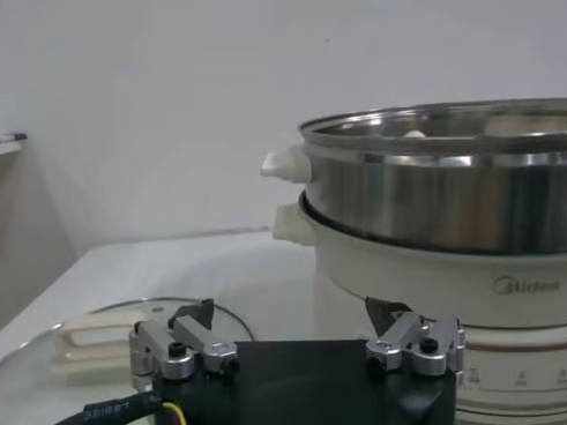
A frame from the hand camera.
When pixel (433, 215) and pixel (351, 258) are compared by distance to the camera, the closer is pixel (433, 215).
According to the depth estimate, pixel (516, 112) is 43.9 cm from the camera.
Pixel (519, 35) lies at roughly 65.6 cm from the camera.
